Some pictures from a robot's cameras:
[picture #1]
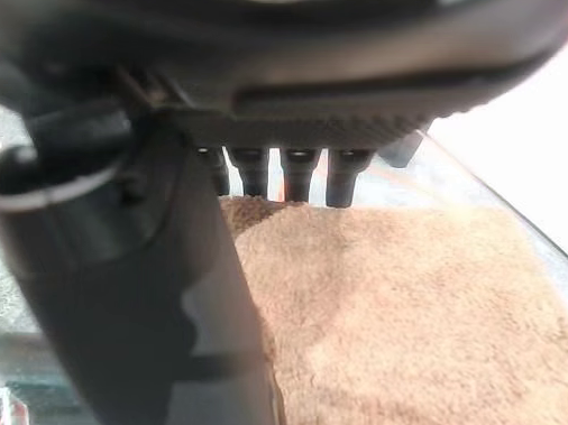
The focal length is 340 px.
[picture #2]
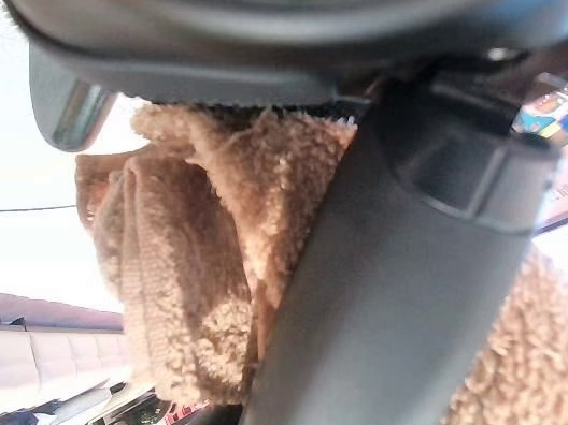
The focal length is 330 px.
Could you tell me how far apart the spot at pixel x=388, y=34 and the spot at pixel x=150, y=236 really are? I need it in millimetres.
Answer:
Looks like 62 mm.
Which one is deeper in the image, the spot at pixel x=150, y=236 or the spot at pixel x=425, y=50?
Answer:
Probably the spot at pixel x=150, y=236.
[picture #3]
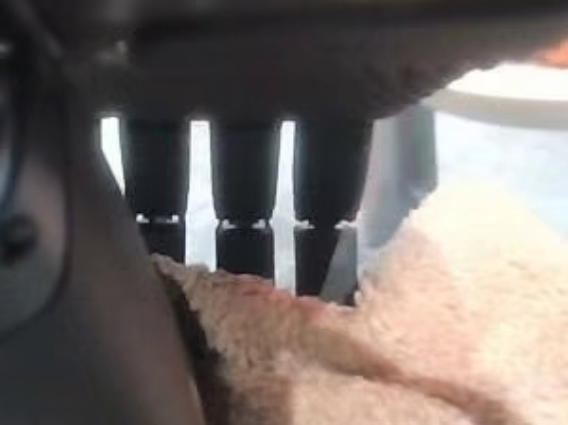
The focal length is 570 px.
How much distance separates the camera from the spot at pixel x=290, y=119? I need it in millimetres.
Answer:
That's 76 mm.
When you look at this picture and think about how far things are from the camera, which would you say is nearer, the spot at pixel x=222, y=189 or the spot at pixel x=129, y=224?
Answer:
The spot at pixel x=129, y=224 is nearer.
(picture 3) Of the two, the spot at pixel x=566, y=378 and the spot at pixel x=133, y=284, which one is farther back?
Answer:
The more distant is the spot at pixel x=566, y=378.
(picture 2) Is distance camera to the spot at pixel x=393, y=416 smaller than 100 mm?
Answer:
Yes
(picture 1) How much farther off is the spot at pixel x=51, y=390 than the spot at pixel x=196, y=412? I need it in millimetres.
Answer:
That's about 75 mm.
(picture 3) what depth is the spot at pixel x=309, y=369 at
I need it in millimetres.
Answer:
The depth is 85 mm.
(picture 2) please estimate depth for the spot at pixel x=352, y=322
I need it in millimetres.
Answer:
Roughly 53 mm from the viewpoint.
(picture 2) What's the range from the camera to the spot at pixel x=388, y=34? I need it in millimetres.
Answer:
Around 45 mm.
